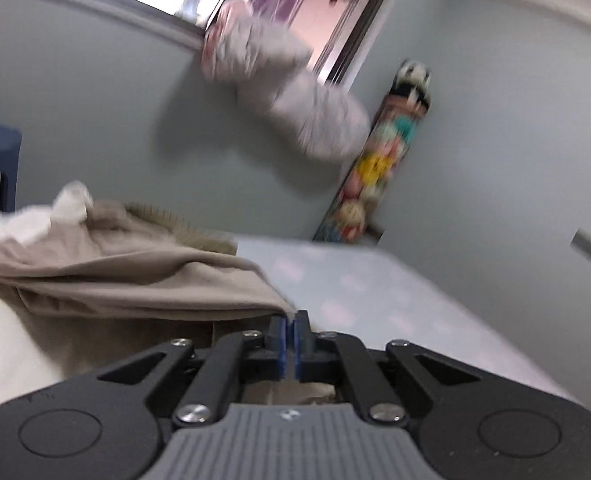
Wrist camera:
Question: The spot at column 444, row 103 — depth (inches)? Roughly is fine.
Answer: Around 71 in.

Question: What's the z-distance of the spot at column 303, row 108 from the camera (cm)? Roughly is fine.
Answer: Around 142 cm.

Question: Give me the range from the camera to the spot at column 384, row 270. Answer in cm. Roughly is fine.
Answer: Around 93 cm.

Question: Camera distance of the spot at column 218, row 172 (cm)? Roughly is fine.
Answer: Around 146 cm.

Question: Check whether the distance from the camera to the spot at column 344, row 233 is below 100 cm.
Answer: Nope.

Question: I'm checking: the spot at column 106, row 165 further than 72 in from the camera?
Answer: Nope.

